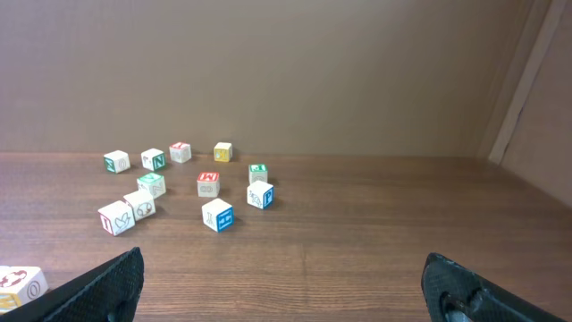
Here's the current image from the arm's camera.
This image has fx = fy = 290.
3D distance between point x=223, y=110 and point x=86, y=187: 28.0 cm.
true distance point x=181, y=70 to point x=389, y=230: 46.4 cm.
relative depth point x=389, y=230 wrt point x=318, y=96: -17.6 cm.
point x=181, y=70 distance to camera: 55.6 cm.
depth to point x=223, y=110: 59.5 cm.
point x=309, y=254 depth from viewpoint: 36.5 cm.
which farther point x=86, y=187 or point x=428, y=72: Point x=428, y=72.
